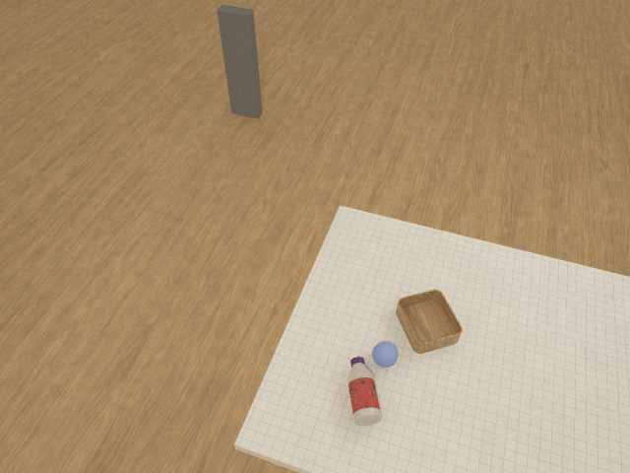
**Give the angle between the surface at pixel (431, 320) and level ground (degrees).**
approx. 0 deg

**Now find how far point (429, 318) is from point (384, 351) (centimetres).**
approx. 17.7 cm

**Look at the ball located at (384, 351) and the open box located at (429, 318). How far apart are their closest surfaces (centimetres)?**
approx. 4.6 cm

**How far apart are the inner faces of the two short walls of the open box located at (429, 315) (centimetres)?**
approx. 12.2 cm

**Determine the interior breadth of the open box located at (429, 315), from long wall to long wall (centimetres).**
approx. 10.7 cm

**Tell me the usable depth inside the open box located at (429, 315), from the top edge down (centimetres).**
approx. 4.0 cm

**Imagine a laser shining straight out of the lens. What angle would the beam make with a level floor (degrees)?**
approx. 49 deg

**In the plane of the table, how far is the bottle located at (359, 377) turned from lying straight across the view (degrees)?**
approx. 84 deg

